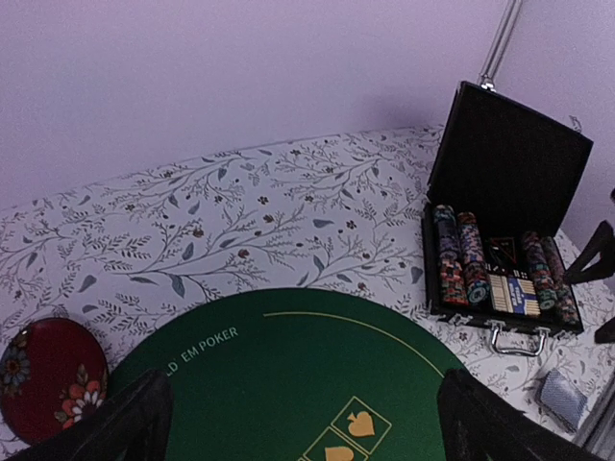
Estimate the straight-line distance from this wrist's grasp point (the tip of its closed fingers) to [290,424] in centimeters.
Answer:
25.3

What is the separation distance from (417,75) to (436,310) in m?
0.514

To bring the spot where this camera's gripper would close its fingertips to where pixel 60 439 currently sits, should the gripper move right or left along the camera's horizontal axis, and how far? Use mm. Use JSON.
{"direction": "left", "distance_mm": 55}

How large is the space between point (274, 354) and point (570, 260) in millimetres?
624

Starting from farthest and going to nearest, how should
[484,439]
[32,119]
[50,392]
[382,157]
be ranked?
[382,157] > [32,119] > [50,392] > [484,439]

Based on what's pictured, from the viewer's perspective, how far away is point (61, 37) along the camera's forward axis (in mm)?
303

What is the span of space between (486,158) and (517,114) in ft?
0.308

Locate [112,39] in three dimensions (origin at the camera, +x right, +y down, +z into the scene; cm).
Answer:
(-26.4, -25.7, 34.7)

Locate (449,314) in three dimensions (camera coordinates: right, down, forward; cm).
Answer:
(18.7, 11.4, 38.6)

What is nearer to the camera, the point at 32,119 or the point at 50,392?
the point at 50,392

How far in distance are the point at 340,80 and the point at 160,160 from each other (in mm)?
360

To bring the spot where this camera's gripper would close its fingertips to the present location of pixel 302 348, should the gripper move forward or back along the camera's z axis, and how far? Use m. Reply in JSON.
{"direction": "forward", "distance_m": 0.263}

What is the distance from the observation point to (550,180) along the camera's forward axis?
1.558ft

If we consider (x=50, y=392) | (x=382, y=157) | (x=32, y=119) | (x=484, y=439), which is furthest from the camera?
(x=382, y=157)

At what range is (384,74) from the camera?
23.80 inches

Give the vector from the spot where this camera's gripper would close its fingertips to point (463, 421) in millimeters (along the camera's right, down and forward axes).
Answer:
(46, 5, -18)

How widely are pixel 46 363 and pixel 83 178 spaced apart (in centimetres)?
31.6

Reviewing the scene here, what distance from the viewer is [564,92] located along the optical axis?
53.8 centimetres

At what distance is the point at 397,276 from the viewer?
447mm

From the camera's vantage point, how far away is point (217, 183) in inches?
20.41

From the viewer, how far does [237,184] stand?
0.524 m

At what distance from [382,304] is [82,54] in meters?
0.537

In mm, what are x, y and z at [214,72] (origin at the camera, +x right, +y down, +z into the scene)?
(-140, -241, 461)

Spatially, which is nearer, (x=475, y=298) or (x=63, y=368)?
(x=63, y=368)

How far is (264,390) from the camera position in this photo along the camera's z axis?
31.7 centimetres

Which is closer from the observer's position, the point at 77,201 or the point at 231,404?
the point at 231,404

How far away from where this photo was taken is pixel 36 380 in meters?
0.258
